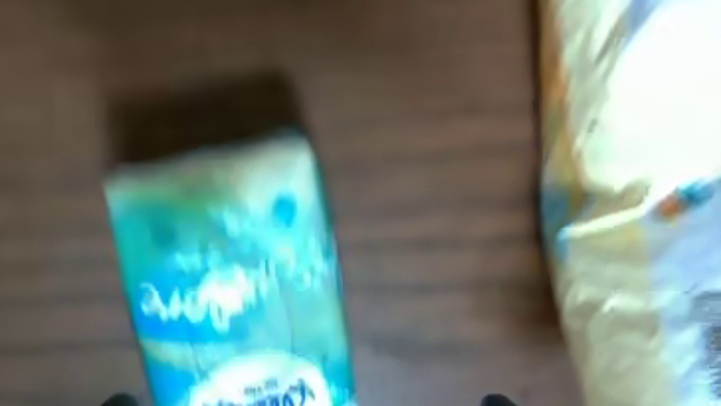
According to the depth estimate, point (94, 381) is 0.180m from the camera.
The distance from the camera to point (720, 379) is 0.157m.
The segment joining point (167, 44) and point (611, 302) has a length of 0.133m.
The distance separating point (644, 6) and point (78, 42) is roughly 0.142m.
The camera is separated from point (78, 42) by 0.163m.
